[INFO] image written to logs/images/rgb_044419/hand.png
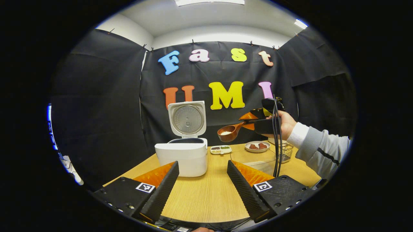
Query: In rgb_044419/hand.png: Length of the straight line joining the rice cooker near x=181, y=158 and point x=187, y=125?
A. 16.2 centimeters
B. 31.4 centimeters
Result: B
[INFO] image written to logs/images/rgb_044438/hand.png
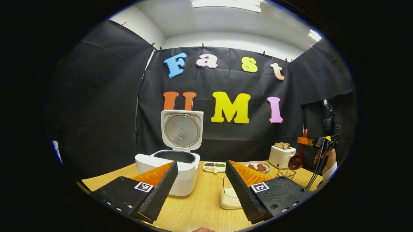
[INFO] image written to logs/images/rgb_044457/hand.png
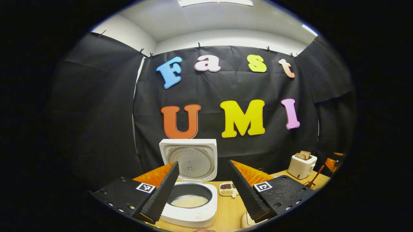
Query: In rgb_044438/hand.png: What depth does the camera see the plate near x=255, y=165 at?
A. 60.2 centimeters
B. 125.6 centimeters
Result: A
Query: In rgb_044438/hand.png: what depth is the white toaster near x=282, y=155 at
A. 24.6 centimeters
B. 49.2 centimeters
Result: B
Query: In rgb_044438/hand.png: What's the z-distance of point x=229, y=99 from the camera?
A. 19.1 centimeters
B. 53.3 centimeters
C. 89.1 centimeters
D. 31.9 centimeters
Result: C
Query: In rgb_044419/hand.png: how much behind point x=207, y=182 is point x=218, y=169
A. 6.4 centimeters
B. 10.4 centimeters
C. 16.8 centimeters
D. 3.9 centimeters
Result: B
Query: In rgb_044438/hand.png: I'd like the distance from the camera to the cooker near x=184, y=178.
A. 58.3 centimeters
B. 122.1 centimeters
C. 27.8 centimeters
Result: C
